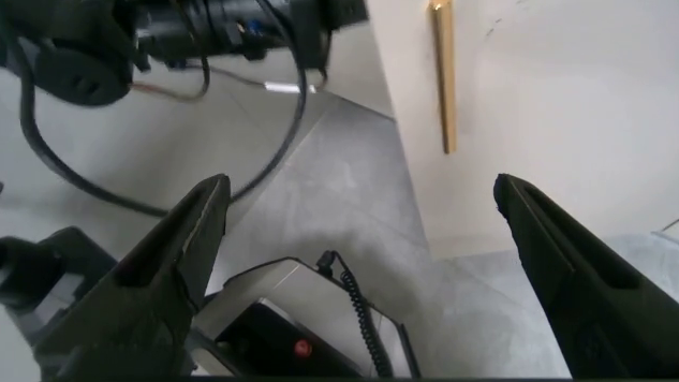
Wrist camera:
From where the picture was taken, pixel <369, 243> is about 111 cm away.
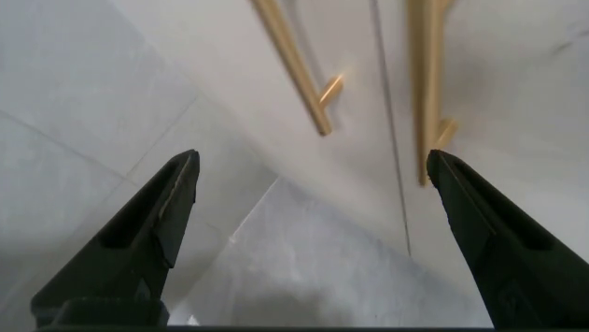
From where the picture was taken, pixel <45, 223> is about 60 cm away.
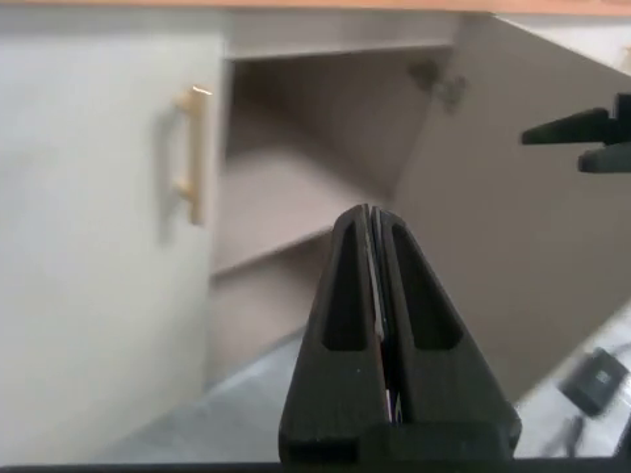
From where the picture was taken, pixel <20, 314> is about 38 cm away.
